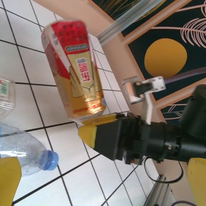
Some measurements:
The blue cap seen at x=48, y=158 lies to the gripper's left.
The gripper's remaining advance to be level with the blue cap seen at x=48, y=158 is 13.0 centimetres.
